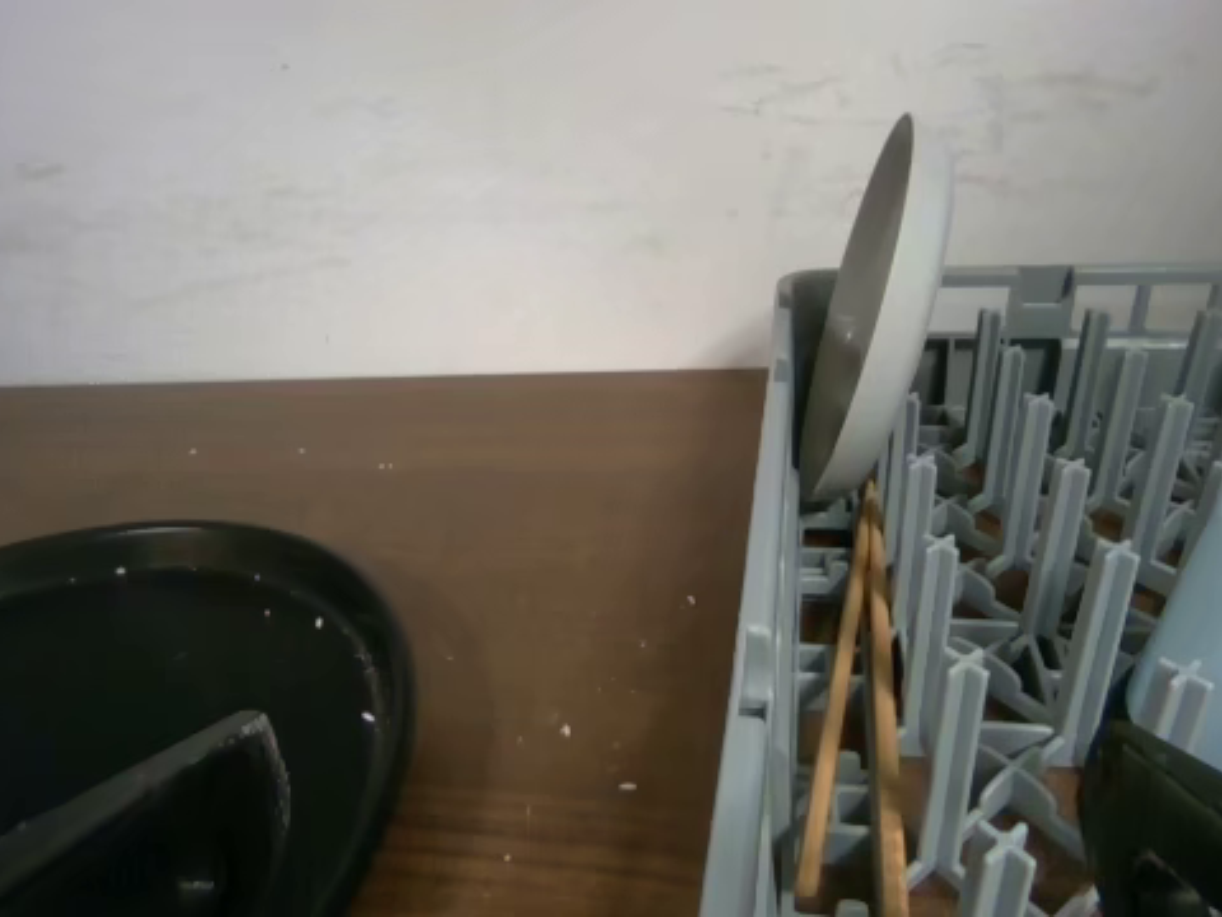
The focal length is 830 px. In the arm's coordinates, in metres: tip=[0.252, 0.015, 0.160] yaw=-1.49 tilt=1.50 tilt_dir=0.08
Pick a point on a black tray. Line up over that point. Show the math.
Black tray: at (70, 648)
Where the gripper would land: below the image
Offset right in the image ≈ -0.295 m
Offset up in the image ≈ 0.226 m
Image right, in the arm's axes = (cos(yaw), sin(yaw)) = (cos(-1.49), sin(-1.49)) = (0.081, -0.997)
Image up, in the arm's axes = (-sin(yaw), cos(yaw)) = (0.997, 0.081)
Move = offset right * image right + offset up * image up = -0.295 * (0.081, -0.997) + 0.226 * (0.997, 0.081) = (0.201, 0.312) m
Target = tip + move = (0.252, 0.015) + (0.201, 0.312) = (0.453, 0.327) m
Distance to move = sqrt(0.201^2 + 0.312^2) = 0.371 m
Lined up before the move (within 0.02 m)? 0.371 >= 0.02, so no
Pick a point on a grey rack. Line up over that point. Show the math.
Grey rack: at (1075, 419)
Where the gripper would land: below the image
Offset right in the image ≈ 0.214 m
Offset up in the image ≈ 0.346 m
Image right, in the arm's axes = (cos(yaw), sin(yaw)) = (cos(-1.49), sin(-1.49)) = (0.081, -0.997)
Image up, in the arm's axes = (-sin(yaw), cos(yaw)) = (0.997, 0.081)
Move = offset right * image right + offset up * image up = 0.214 * (0.081, -0.997) + 0.346 * (0.997, 0.081) = (0.362, -0.185) m
Target = tip + move = (0.252, 0.015) + (0.362, -0.185) = (0.614, -0.170) m
Distance to move = sqrt(0.362^2 + (-0.185)^2) = 0.407 m
Lined up before the move (within 0.02 m)? 0.407 >= 0.02, so no
